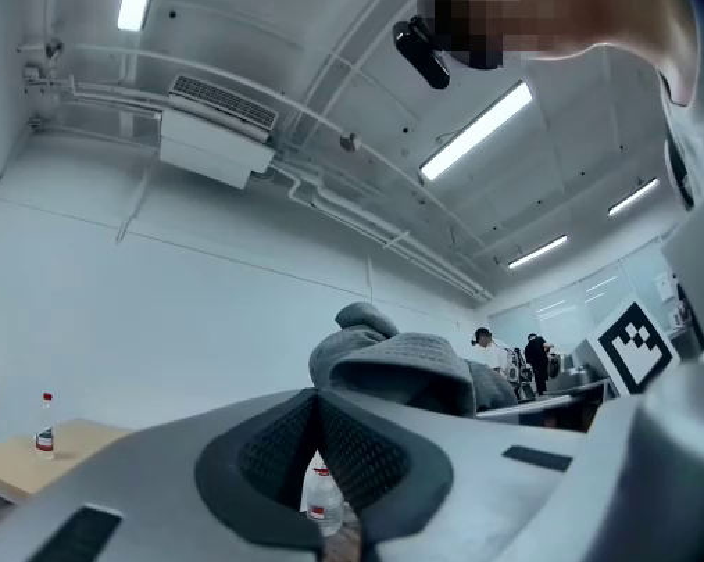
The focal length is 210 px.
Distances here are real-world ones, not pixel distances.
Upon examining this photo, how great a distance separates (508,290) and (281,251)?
5.368 meters

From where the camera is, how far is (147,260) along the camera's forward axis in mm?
1185

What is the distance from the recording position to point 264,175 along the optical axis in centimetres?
183.9

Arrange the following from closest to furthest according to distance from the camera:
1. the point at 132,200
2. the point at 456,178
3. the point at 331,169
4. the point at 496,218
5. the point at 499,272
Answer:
the point at 132,200 < the point at 331,169 < the point at 456,178 < the point at 496,218 < the point at 499,272

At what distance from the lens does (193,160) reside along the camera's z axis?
56.96 inches

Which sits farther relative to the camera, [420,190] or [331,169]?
[420,190]

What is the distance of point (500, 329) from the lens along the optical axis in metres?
4.777

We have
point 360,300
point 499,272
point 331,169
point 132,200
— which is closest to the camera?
point 132,200

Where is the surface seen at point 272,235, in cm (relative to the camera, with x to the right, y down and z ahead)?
(-84.6, -50.5, 213.7)

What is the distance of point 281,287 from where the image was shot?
1929 mm

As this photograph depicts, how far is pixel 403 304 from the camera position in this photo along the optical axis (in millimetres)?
3162

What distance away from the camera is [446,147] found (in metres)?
1.727

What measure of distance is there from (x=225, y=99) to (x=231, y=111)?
121 millimetres

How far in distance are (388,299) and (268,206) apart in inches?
78.35

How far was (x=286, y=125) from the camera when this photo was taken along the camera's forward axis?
5.613 ft

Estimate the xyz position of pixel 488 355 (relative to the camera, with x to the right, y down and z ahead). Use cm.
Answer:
(345.5, 183.0, 477.2)

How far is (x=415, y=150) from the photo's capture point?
2.633m

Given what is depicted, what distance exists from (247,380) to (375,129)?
3.042 metres

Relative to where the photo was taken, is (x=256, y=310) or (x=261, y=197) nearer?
(x=256, y=310)

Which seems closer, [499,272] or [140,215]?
[140,215]

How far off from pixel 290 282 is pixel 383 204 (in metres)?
1.703

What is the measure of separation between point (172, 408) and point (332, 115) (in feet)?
10.557

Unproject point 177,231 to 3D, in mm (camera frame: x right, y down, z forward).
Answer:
(-1504, -456, 1428)
